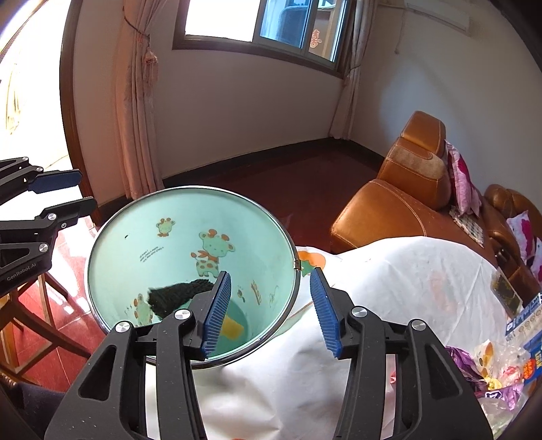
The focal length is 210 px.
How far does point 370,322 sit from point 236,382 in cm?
9.9

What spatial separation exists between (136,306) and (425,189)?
3.960 feet

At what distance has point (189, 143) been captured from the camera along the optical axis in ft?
3.72

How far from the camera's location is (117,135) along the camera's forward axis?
72.2cm

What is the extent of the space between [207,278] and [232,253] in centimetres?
9.3

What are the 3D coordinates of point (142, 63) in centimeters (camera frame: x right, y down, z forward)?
(-51.3, -64.7, 54.4)

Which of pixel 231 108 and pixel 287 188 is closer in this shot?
pixel 231 108

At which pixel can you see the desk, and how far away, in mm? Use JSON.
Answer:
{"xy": [390, 278], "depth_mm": 184}

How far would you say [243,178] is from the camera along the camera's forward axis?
4.928ft

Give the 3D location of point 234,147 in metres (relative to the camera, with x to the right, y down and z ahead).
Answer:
(-0.242, -0.536, 1.432)

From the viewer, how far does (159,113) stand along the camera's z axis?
877 millimetres

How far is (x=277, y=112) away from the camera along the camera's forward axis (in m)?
1.51

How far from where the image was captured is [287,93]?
4.767 feet

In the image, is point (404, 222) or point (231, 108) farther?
point (231, 108)

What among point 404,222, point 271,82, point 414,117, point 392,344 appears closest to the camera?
point 392,344

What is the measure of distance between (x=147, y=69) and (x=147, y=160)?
42.8 centimetres

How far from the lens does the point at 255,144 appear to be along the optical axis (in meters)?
1.56

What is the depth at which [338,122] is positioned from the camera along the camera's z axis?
215.5 cm
